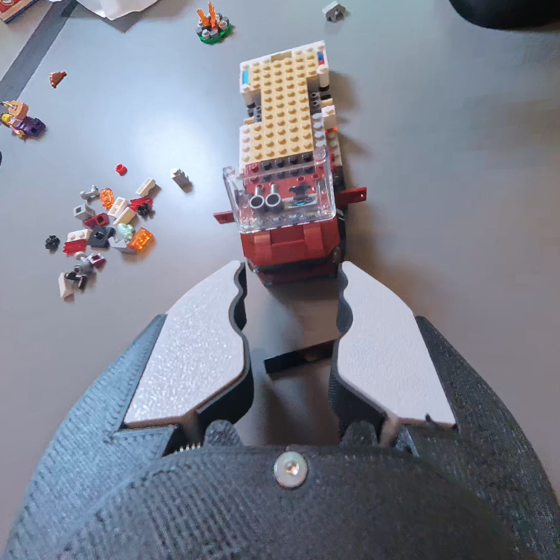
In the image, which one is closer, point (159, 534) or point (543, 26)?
point (159, 534)

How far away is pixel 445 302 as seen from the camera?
13.7 cm

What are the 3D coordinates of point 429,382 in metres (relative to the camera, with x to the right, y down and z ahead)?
(0.039, 0.027, 0.068)

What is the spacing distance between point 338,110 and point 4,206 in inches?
11.57

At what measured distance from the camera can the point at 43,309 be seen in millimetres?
200

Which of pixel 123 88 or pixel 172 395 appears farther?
pixel 123 88

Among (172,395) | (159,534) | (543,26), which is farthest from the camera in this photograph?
(543,26)

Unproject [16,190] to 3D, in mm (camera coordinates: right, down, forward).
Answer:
(-233, -79, 255)

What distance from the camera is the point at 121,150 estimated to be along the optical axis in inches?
9.51

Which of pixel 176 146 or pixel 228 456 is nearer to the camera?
pixel 228 456

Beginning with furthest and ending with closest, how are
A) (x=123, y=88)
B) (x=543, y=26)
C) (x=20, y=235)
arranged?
1. (x=123, y=88)
2. (x=20, y=235)
3. (x=543, y=26)

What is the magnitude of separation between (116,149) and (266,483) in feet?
0.924

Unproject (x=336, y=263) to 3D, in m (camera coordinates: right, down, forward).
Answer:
(0.030, -0.009, 0.140)

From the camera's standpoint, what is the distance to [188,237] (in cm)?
19.2

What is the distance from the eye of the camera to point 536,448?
108 mm

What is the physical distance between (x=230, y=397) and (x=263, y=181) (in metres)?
0.100

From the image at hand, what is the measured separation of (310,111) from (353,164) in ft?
0.152

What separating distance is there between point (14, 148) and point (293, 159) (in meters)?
0.299

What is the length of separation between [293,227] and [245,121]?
11.5 cm

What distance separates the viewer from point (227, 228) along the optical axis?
187 millimetres

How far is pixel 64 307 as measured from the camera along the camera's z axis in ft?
0.645

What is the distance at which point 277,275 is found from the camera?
14.7cm

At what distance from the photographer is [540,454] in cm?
10.7
